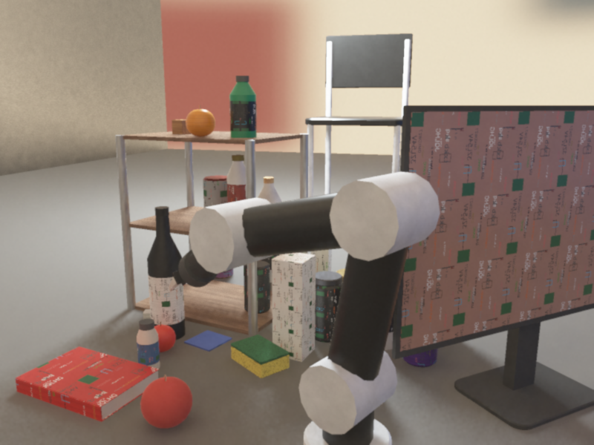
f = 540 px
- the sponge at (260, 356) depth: 1062 mm
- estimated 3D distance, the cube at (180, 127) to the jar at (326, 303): 568 mm
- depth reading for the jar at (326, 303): 1178 mm
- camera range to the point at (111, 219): 2456 mm
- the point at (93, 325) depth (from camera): 1295 mm
